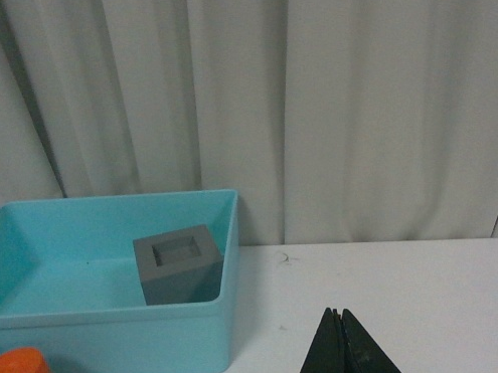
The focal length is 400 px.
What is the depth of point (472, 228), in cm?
61.7
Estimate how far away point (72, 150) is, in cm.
53.7
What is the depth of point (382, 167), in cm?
55.5
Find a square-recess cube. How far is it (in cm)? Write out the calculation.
Pixel: (180, 262)
Endpoints: (140, 276), (223, 258)
Span in the image = √((223 - 140)² + (276 - 258)²) = 85 px
True span ≈ 8.8 cm
Depth = focal length · true span / span in the image = 400 · 8.8 / 85 = 41.4 cm
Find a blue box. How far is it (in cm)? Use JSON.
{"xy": [54, 287], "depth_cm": 53.9}
